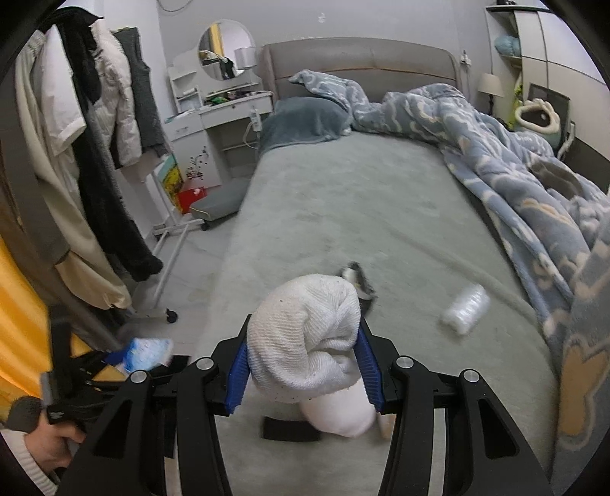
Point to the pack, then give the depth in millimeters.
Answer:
(147, 353), 227 millimeters

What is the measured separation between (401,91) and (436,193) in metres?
1.41

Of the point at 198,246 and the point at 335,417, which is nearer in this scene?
the point at 335,417

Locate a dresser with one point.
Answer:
(225,111)

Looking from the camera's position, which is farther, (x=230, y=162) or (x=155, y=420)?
(x=230, y=162)

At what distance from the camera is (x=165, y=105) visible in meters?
1.22

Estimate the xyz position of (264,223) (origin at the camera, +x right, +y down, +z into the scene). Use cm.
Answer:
(-7.7, -6.2, 43.2)

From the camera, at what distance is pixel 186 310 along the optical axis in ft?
2.81

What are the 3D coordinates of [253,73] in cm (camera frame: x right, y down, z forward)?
(-38.0, -135.1, 130.3)

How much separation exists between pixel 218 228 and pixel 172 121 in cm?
85.6

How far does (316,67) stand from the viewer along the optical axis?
3.933ft

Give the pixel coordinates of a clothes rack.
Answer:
(95,153)

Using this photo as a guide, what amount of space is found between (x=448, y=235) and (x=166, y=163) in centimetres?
164.1

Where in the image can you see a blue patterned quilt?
(515, 160)

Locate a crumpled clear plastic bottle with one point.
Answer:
[465,309]

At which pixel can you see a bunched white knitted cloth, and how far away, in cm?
(309,343), 8.8 cm

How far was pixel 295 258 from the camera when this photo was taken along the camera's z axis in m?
0.34

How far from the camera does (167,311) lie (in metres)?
0.78

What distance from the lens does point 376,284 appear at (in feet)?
0.92

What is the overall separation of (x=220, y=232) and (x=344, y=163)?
2.872ft

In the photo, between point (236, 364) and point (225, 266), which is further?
point (225, 266)

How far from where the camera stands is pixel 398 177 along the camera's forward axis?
20.12 inches

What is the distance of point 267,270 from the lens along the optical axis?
0.33 metres
